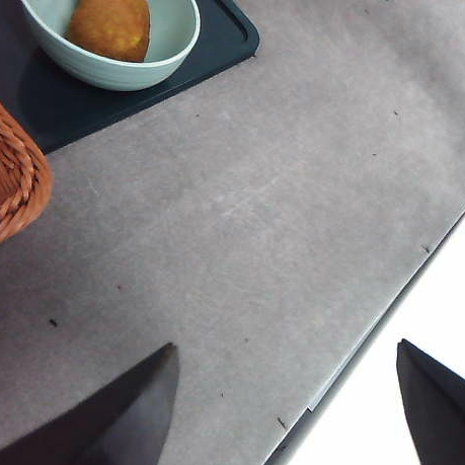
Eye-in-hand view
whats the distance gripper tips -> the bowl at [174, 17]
Roughly 13.0 in
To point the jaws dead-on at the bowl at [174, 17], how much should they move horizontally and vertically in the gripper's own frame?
3.6 in left and 4.3 in up
